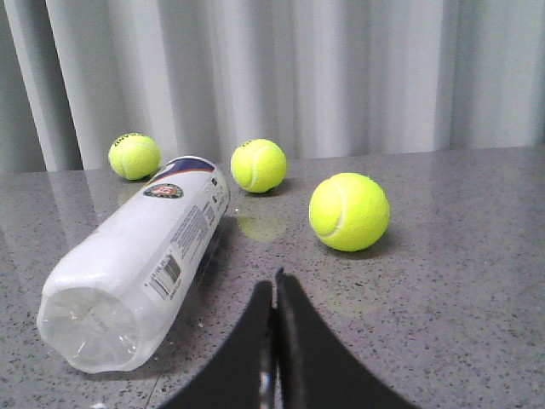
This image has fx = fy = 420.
<question>Planning a pinch grasp on the tennis ball at (349,208): how wide is it? Answer in a sentence.</question>
<answer>A gripper closing on the tennis ball at (349,208) needs an opening of about 6.6 cm.</answer>
